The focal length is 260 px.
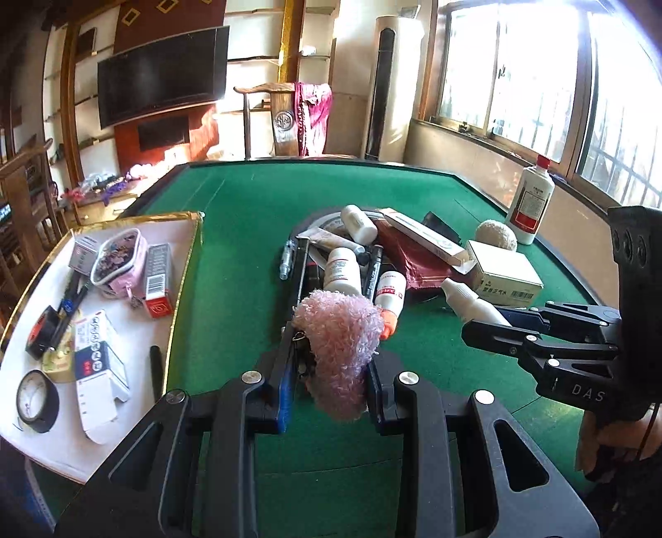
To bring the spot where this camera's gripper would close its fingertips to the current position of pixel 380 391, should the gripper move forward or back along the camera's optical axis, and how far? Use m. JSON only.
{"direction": "back", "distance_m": 0.055}

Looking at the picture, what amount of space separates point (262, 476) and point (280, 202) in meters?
0.397

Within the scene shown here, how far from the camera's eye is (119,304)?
0.665 ft

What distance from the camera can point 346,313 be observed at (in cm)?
9.9

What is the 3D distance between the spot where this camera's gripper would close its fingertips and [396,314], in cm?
10.7

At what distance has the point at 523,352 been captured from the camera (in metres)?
0.107

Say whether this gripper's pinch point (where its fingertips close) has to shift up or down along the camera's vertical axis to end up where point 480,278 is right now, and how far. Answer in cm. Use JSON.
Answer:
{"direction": "up", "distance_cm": 2.7}

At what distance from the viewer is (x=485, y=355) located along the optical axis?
0.669 feet

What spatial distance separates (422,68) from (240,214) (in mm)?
2085

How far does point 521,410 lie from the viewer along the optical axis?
0.503 feet

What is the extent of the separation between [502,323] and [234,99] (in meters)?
2.300

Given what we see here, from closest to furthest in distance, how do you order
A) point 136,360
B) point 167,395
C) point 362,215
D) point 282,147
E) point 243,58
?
point 167,395, point 136,360, point 362,215, point 282,147, point 243,58

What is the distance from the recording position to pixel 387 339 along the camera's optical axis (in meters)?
0.217

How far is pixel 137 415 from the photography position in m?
0.127

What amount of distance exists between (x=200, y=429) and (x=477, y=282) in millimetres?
279

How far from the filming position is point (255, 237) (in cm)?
33.1

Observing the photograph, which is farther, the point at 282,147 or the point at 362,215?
the point at 282,147

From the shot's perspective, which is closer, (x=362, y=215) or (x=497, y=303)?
(x=497, y=303)

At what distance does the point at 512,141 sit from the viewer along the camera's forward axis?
1079 millimetres

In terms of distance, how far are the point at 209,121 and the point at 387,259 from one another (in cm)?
217.6

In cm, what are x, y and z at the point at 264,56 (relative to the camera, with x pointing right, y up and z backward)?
(-50.7, 171.2, -146.0)

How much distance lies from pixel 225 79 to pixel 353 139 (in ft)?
3.934

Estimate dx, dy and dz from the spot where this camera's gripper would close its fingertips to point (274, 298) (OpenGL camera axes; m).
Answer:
(-0.052, 0.007, -0.116)

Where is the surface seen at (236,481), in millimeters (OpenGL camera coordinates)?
(-21, -47, -40)

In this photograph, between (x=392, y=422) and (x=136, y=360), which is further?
(x=136, y=360)

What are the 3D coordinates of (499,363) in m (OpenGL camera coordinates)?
(0.167, -0.090, -0.196)

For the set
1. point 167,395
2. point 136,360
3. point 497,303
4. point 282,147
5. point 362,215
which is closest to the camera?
point 167,395
